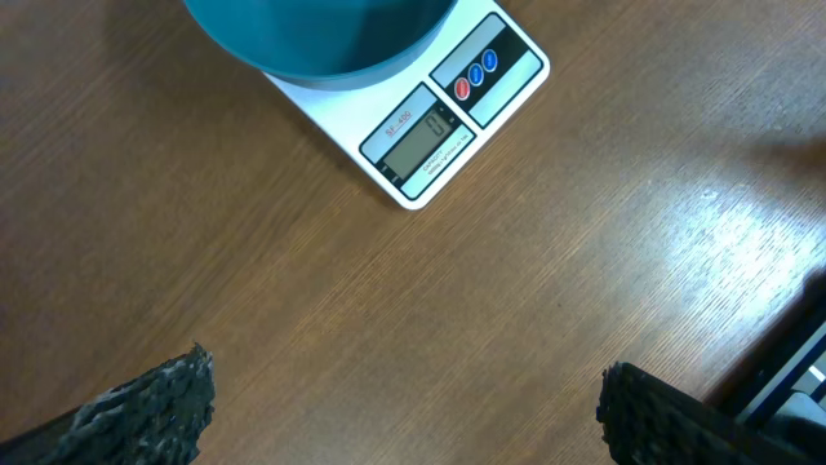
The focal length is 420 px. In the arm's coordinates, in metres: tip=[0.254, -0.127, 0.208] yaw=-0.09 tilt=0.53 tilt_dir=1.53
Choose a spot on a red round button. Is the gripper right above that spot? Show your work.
Red round button: at (462, 84)
Spot straight below the gripper: (421, 301)
Offset right in the image ≈ 0.029 m
Offset up in the image ≈ 0.156 m
Image right, in the arm's axes = (cos(yaw), sin(yaw)) = (cos(-0.09), sin(-0.09)) = (0.996, -0.090)
Image up, in the arm's axes = (-sin(yaw), cos(yaw)) = (0.090, 0.996)
Move = offset right * image right + offset up * image up = 0.029 * (0.996, -0.090) + 0.156 * (0.090, 0.996) = (0.043, 0.153) m
New position = tip + move = (0.254, -0.127) + (0.043, 0.153) = (0.297, 0.026) m
Distance to move = sqrt(0.043^2 + 0.153^2) = 0.159 m
Lined up (within 0.02 m)? 0.159 >= 0.02, so no
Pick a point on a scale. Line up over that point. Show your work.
Scale: at (411, 124)
Spot straight below the gripper: (421, 301)
Offset right in the image ≈ -0.008 m
Offset up in the image ≈ 0.127 m
Image right, in the arm's axes = (cos(yaw), sin(yaw)) = (cos(-0.09), sin(-0.09)) = (0.996, -0.090)
Image up, in the arm's axes = (-sin(yaw), cos(yaw)) = (0.090, 0.996)
Move = offset right * image right + offset up * image up = -0.008 * (0.996, -0.090) + 0.127 * (0.090, 0.996) = (0.003, 0.127) m
New position = tip + move = (0.254, -0.127) + (0.003, 0.127) = (0.257, 0.000) m
Distance to move = sqrt(0.003^2 + 0.127^2) = 0.127 m
Lined up before moving (within 0.02 m)? 0.127 >= 0.02, so no
